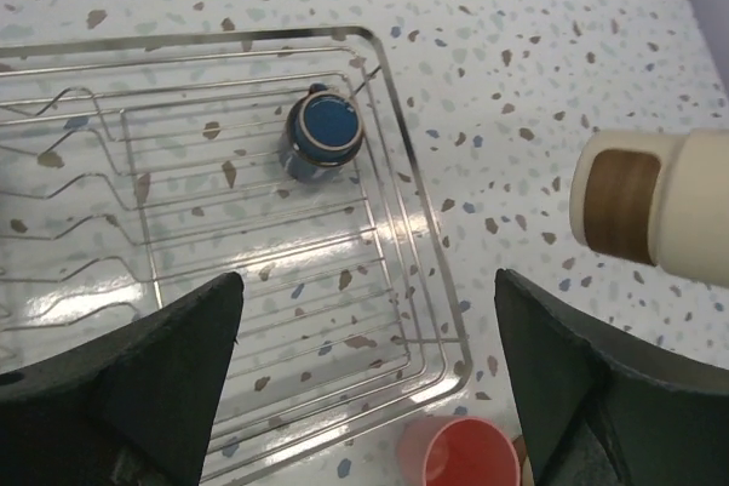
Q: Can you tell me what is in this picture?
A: A metal wire rack with a small blue item in it sits on a speckled surface, with a red cup and a cream and brown object nearby and two dark gripper fingers at the bottom.
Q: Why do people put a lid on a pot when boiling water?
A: A lid keeps heat in, so the water boils faster.
Q: Measure the gap from the fingertips to the point at column 678, row 207. Measure in cm. Tell me briefly.
A: Roughly 14.8 cm.
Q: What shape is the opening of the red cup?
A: The opening of the red cup is round.
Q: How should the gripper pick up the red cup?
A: Gently, by its rim or sides
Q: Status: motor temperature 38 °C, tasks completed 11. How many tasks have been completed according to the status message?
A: The status message says 11 tasks have been completed.
Q: How far is the fingertip position from the rack at column 413, row 195? Measure in cm. Tell me briefly.
A: My estimate: 35.5 cm.
